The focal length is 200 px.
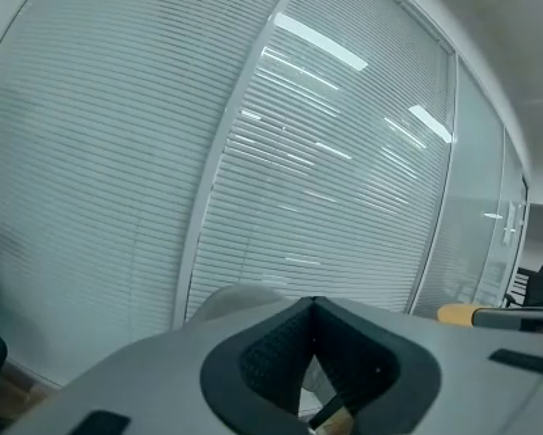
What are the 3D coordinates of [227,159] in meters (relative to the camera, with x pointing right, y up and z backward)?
(-0.130, 0.164, -0.553)

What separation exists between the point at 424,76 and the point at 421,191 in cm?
62.9

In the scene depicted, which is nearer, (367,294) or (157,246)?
(157,246)

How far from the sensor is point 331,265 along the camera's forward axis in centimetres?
69.4

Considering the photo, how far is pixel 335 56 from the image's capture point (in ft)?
1.86

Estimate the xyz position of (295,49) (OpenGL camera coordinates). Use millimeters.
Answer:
(57, 558, -524)

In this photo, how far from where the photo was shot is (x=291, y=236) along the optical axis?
642 mm

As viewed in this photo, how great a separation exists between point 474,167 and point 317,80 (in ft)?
4.01

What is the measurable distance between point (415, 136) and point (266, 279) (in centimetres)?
88.3

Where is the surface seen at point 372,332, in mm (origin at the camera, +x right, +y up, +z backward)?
(37, -46, -65)

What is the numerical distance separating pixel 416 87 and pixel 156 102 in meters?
1.08

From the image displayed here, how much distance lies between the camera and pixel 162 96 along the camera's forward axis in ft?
1.53

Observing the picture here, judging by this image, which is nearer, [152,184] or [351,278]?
[152,184]

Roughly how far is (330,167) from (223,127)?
36.2cm

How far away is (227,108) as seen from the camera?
519 mm

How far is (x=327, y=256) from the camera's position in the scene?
2.245 ft

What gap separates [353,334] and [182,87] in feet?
2.10

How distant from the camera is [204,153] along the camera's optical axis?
1.750 feet

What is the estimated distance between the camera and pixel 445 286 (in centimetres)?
91.8

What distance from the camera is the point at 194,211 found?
0.56 metres
